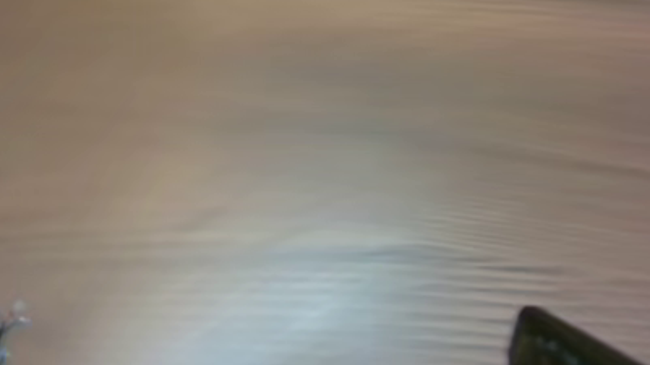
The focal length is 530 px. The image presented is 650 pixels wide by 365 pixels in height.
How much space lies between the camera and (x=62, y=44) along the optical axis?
44.3 centimetres

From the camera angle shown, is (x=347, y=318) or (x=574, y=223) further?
(x=574, y=223)

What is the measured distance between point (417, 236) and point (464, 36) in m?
0.189

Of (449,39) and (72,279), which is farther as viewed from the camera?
(449,39)

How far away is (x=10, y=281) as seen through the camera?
370mm

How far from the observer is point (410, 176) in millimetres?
422

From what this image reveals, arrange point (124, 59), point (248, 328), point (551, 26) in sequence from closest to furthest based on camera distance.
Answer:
1. point (248, 328)
2. point (124, 59)
3. point (551, 26)

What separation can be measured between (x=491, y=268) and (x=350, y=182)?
0.387 ft

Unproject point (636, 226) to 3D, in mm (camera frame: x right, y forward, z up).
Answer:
(228, 420, -31)

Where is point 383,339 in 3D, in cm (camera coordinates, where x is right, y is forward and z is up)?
(3.8, 37.8, -10.7)

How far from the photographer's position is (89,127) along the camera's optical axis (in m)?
0.417

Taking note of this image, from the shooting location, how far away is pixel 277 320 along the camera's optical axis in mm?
377

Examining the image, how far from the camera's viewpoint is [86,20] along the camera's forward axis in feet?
1.490

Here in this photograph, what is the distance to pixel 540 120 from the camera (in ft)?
1.465

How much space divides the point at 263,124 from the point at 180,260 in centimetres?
12.7

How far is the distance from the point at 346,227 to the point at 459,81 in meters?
0.162

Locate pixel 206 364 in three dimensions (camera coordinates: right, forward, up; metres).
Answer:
(-0.082, 0.363, -0.124)

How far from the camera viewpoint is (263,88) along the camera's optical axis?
440 mm

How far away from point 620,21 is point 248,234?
1.238 feet

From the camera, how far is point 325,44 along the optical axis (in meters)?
0.459

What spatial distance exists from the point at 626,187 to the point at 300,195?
0.249 meters

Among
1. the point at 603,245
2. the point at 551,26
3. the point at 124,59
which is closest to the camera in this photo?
the point at 603,245
